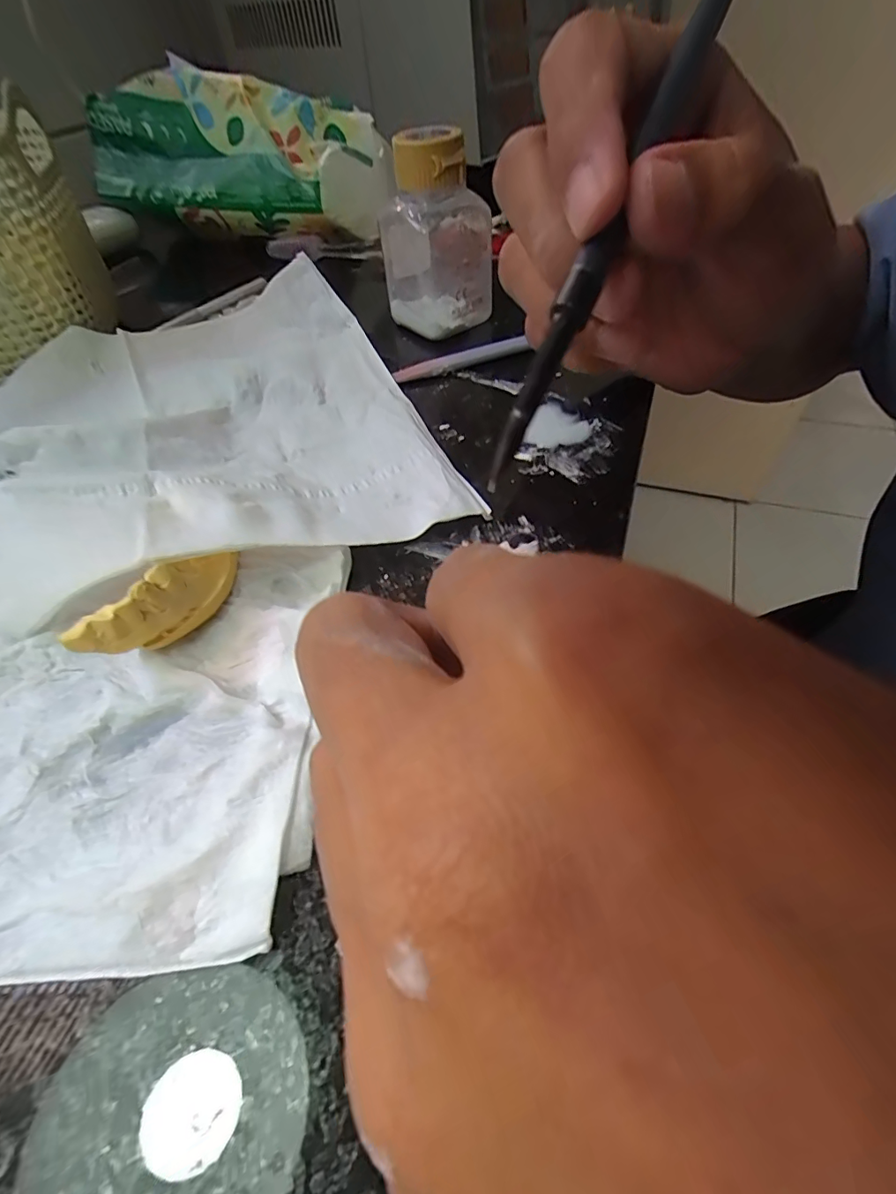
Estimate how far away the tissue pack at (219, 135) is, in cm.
32.0
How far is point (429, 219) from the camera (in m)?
0.21
